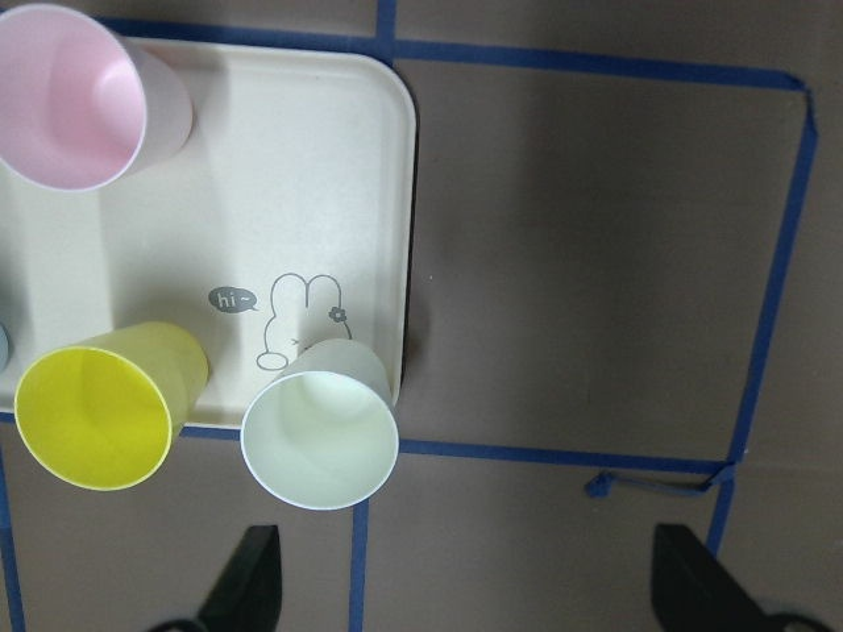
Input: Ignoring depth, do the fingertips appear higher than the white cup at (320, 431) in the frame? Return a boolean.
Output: False
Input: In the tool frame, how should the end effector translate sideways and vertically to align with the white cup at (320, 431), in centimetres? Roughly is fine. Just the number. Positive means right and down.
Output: [-8, 3]
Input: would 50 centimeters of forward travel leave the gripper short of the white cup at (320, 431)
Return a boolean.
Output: False
